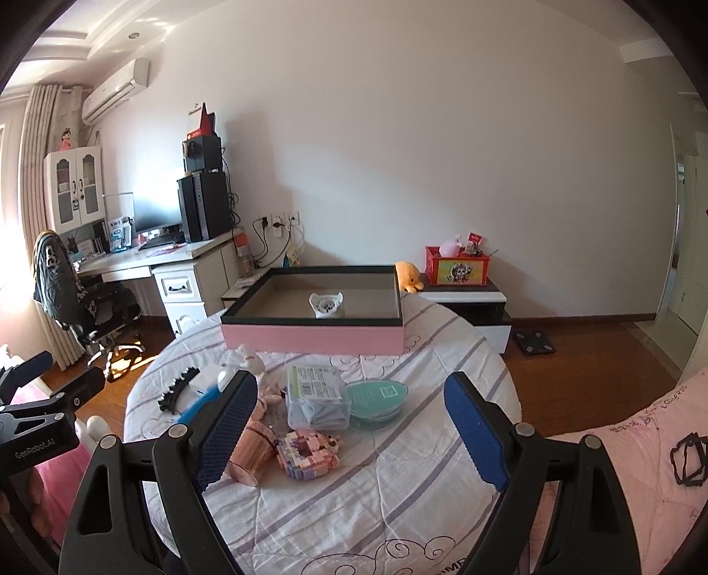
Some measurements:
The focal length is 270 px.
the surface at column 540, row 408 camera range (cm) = 101
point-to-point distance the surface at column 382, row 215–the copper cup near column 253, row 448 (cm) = 143
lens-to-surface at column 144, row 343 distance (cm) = 170
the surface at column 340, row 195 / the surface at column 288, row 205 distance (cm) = 31
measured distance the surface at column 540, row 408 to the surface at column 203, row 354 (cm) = 138
